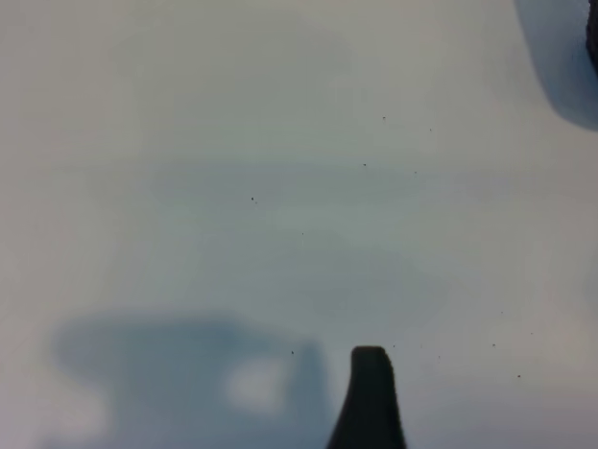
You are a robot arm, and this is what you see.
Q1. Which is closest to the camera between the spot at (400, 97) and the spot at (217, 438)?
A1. the spot at (217, 438)

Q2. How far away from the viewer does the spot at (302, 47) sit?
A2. 15.2 inches

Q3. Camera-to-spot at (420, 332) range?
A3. 12.7 inches

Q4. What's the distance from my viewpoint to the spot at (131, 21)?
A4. 15.3 inches

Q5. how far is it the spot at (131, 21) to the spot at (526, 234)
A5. 13.2 inches

